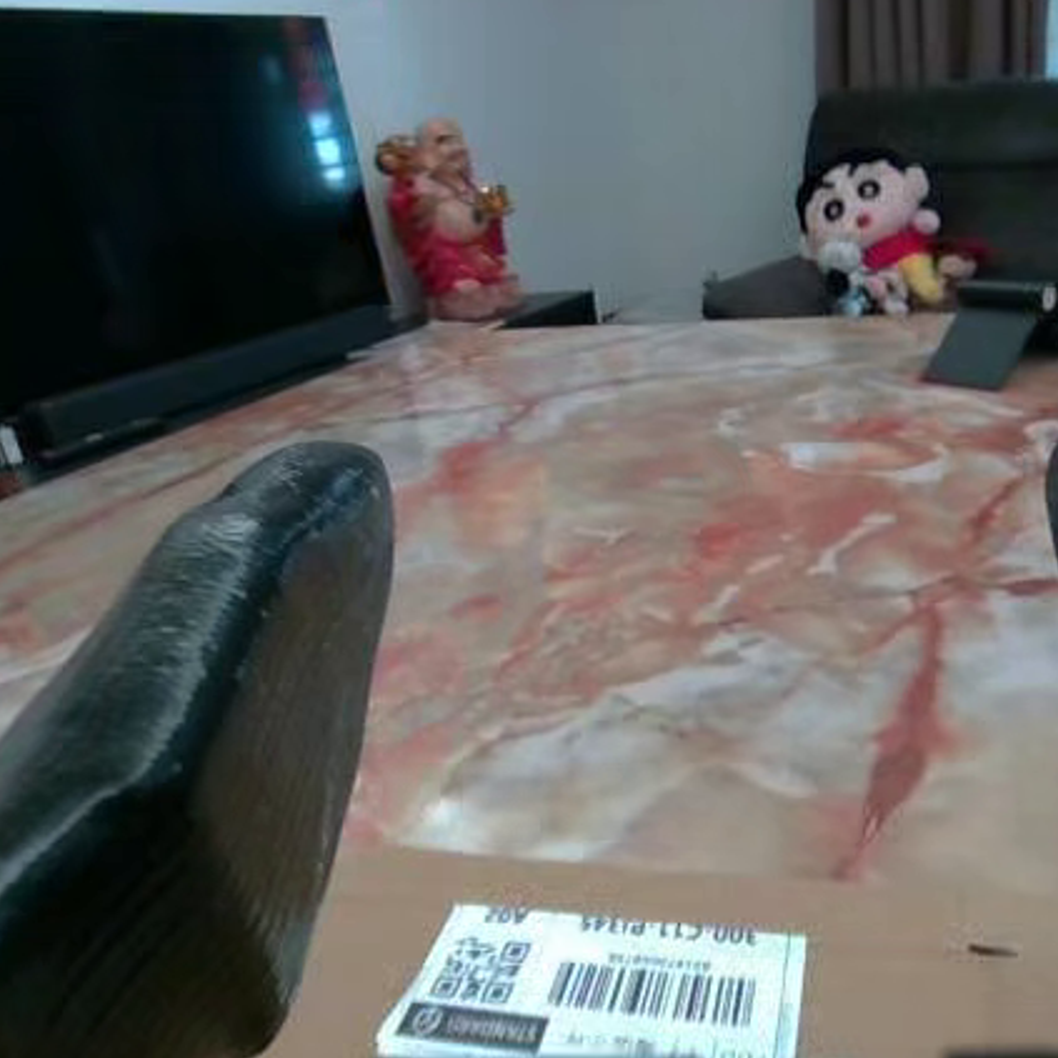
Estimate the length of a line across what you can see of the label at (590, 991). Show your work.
True size: about 9.6 cm
Endpoints: (415, 980), (802, 1005)
Size in pixels = sqrt((802 - 415)^2 + (1005 - 980)^2) = 388 px
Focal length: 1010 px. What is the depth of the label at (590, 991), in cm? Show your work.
Distance from the camera = focal length * true size / size in pixels = 1010 * 9.6 / 388 = 25.0 cm
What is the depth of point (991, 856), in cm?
27.2
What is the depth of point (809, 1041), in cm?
22.0
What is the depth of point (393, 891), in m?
0.288
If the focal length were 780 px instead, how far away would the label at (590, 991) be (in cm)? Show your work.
Distance from the camera = focal length * true size / size in pixels = 780 * 9.6 / 388 = 19.3 cm
